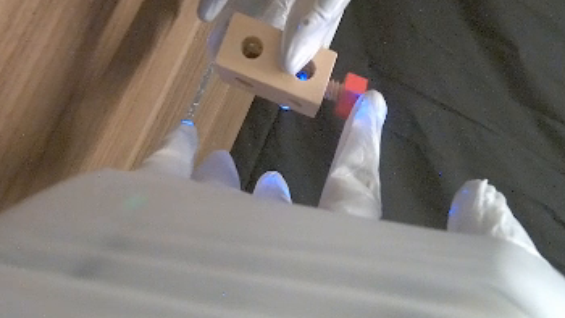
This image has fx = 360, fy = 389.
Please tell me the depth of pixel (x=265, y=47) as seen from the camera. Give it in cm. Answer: approx. 19.2 cm
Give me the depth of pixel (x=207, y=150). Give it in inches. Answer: approx. 21.1 in
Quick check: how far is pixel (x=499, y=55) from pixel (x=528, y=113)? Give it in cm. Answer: approx. 12.3 cm
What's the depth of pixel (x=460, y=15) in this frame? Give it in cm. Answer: approx. 70.0 cm
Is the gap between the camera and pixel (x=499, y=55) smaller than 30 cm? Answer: no
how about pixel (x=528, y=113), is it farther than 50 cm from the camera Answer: yes
